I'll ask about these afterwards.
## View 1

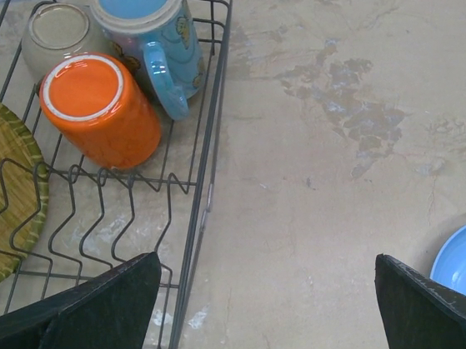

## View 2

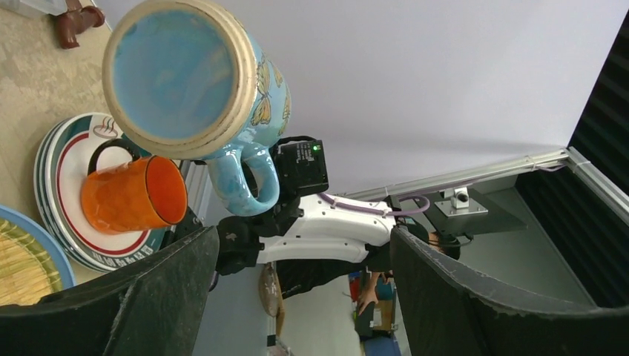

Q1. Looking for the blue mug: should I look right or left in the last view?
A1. Left

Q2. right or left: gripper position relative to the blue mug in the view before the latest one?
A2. Right

